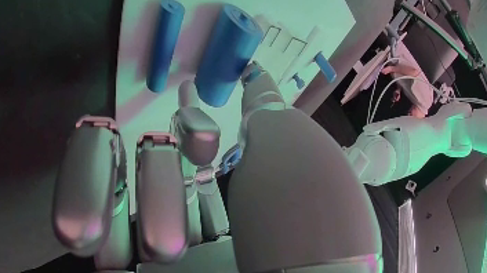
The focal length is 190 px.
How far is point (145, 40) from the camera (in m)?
0.101
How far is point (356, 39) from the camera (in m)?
0.386
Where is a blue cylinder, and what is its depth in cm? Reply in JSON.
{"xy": [170, 21], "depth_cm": 8.8}
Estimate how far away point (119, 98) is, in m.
0.118
